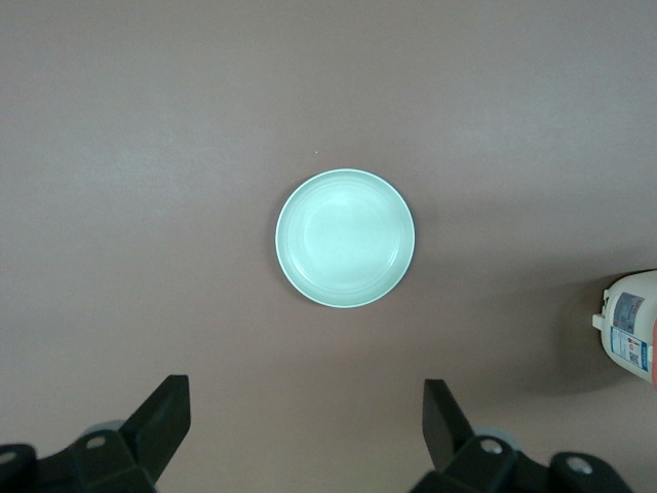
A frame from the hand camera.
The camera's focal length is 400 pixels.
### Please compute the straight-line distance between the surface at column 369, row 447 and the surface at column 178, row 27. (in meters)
0.633 m

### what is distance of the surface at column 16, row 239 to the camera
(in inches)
21.4 in

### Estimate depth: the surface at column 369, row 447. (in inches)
23.2 in

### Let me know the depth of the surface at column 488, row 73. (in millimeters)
509 mm

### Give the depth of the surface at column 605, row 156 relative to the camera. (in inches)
20.7 in

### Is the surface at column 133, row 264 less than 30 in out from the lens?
yes

